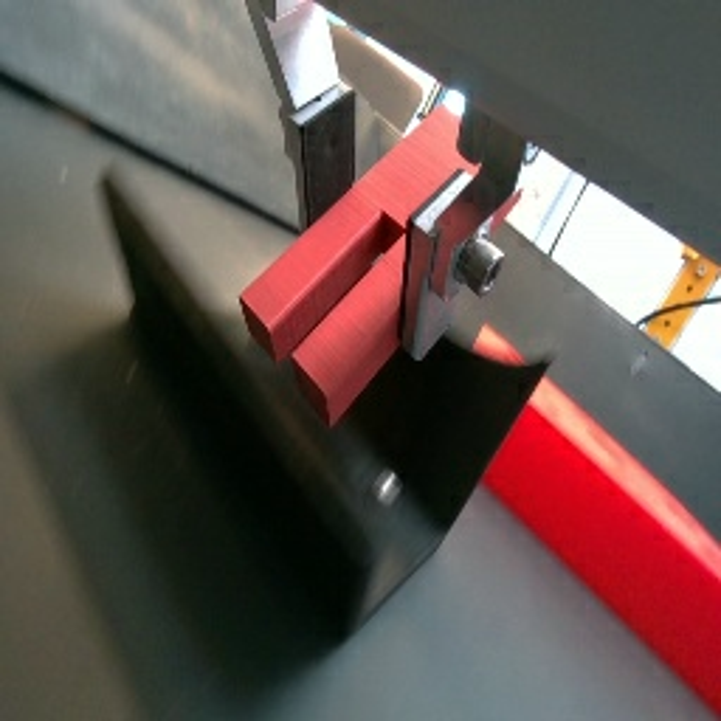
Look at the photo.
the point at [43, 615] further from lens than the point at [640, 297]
No.
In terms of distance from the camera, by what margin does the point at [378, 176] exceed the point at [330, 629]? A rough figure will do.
3 centimeters.
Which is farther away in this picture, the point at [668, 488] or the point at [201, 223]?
The point at [668, 488].
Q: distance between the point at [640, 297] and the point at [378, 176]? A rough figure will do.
145 centimeters.
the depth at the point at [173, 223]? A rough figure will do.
26 centimeters.
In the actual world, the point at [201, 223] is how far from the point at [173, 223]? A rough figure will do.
3 centimeters.
